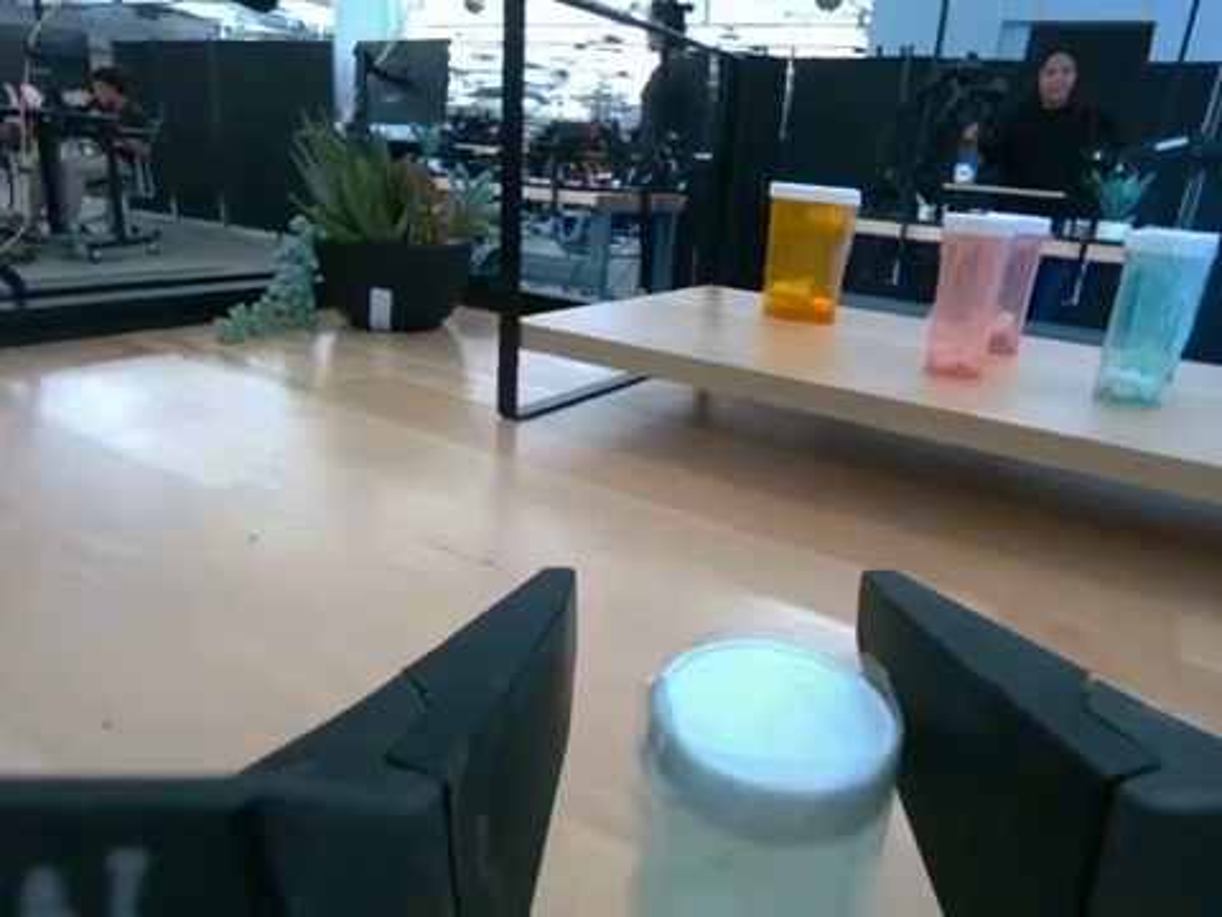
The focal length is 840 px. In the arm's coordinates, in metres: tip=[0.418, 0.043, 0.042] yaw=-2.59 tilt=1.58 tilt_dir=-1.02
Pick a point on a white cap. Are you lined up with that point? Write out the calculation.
White cap: pixel (795, 192)
Where the gripper would land if lowered straight down: (709, 912)
Gap right in the picture ≈ 0.064 m
Gap up in the picture ≈ 0.346 m
Picture right, in the arm's axes = (cos(yaw), sin(yaw)) = (cos(-2.59), sin(-2.59)) = (-0.852, -0.524)
Picture up, in the arm's axes = (-sin(yaw), cos(yaw)) = (0.524, -0.852)
Move = gap right * picture right + gap up * picture up = 0.064 * (-0.852, -0.524) + 0.346 * (0.524, -0.852) = (0.127, -0.328) m
New position = tip + move = (0.418, 0.043) + (0.127, -0.328) = (0.545, -0.285) m
Length of the move = sqrt(0.127^2 + (-0.328)^2) = 0.352 m
Lined up (within 0.02 m)? 0.352 >= 0.02, so no
